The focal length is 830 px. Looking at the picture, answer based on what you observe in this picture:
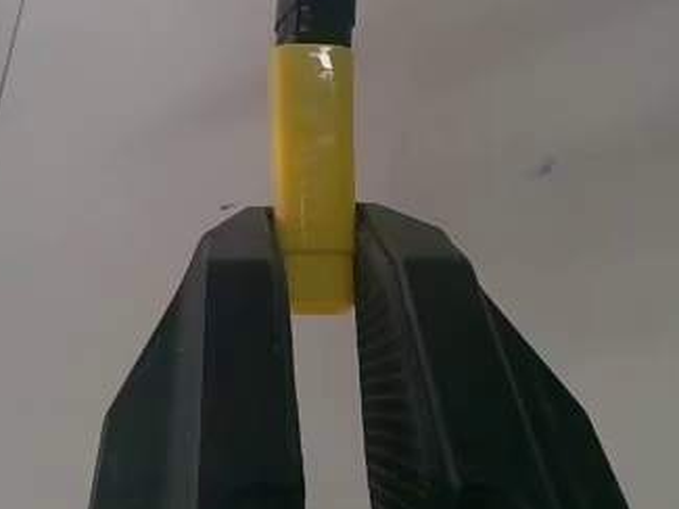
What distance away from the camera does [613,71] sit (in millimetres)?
184

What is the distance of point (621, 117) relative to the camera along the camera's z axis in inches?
7.04

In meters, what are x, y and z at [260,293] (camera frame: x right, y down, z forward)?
(-0.007, 0.003, 0.075)

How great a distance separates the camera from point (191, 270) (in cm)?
7.9

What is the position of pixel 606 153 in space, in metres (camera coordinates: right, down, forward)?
(0.055, -0.021, 0.177)

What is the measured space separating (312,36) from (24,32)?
0.279 metres

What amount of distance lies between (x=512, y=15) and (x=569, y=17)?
1.4 cm

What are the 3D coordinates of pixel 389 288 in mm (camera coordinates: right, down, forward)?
(4, 3, 79)

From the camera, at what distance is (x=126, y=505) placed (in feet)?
0.202

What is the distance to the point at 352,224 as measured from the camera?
0.326 feet

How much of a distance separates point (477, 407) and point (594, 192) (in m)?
0.117

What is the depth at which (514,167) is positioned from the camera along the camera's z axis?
18.6 cm

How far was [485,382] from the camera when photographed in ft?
0.229

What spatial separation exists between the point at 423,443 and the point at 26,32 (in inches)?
12.75

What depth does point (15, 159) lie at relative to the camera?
11.75 inches

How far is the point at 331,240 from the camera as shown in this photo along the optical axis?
98mm

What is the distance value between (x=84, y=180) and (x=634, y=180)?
17.4 cm
